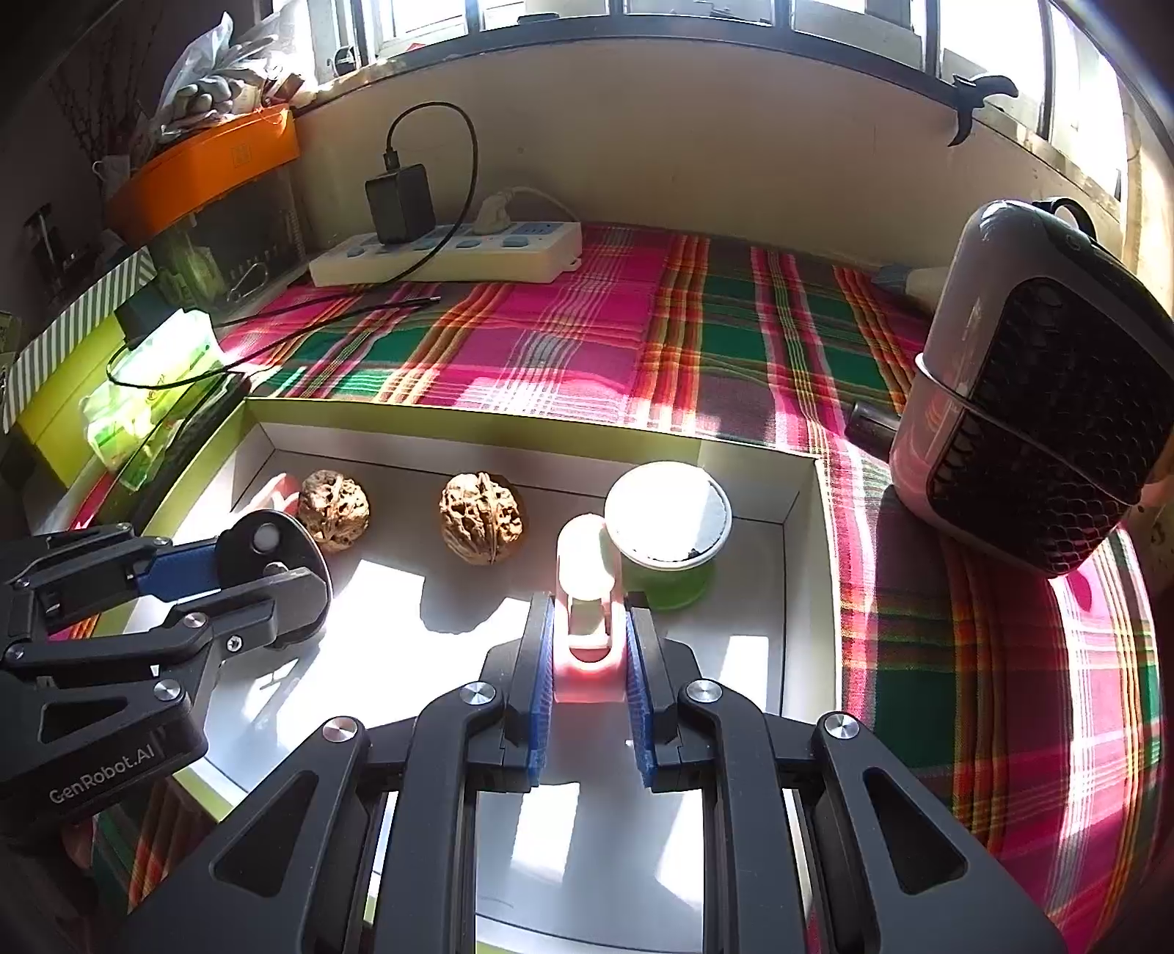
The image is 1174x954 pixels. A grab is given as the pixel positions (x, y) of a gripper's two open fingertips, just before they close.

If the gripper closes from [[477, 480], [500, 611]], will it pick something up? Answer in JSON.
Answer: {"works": false, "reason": "blocked"}

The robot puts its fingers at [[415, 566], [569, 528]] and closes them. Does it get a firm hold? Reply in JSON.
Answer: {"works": true}

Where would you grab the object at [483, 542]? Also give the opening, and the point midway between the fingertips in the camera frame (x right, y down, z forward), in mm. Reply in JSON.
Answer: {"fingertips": [[426, 536], [557, 525]], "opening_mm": 46, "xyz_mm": [-32, 13, 150]}

